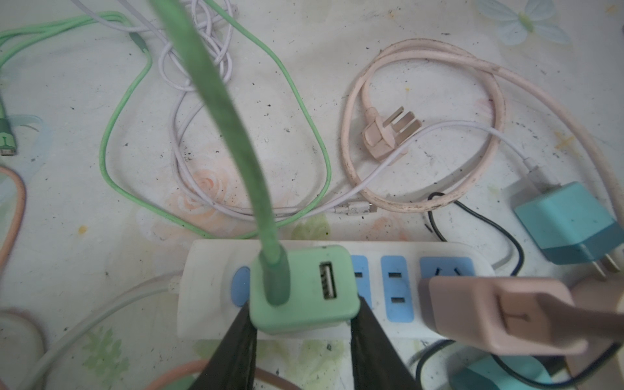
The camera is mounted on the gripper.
- I need to know: is the white power strip at x=398, y=251 over 300 millimetres from the camera?
[1] No
[2] Yes
- [1] No
- Need depth of the green plug at x=302, y=290 from the camera.
[1] 31 millimetres
[2] 50 millimetres
[3] 81 millimetres
[4] 19 millimetres
- [3] 81 millimetres
- Answer this for the image: the pink three-pin plug at x=384, y=135 closer to the camera than point x=78, y=125?
[1] No
[2] Yes
- [2] Yes
